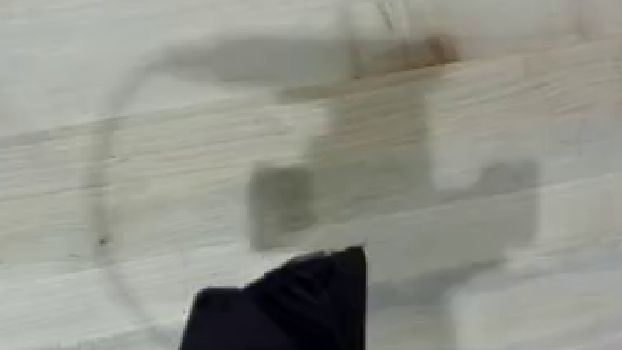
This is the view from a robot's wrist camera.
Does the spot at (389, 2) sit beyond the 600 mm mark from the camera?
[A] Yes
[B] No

[B]

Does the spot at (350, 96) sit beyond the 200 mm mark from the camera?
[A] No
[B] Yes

[B]

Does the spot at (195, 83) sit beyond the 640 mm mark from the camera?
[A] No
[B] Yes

[A]

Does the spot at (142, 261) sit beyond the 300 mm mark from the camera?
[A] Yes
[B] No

[A]

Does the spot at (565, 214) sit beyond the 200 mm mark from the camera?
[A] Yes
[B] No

[A]

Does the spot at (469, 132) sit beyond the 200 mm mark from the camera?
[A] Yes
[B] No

[A]

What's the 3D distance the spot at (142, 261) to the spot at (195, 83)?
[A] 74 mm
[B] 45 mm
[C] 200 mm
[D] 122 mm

[D]

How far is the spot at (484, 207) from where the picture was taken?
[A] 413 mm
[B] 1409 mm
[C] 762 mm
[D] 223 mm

[A]

